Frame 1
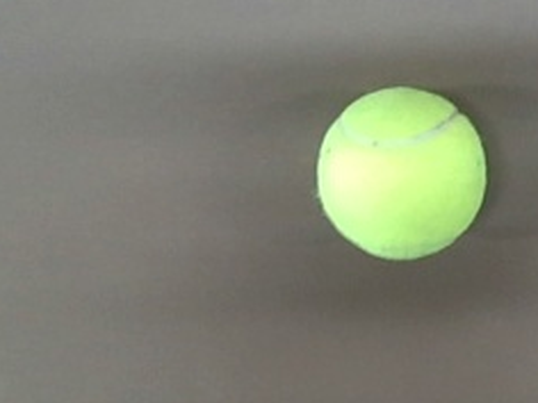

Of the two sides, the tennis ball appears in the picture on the right.
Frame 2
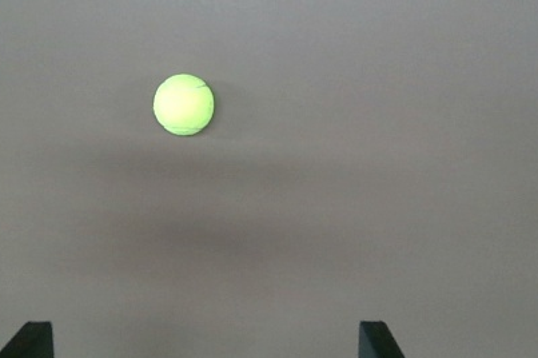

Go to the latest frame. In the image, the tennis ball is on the left.
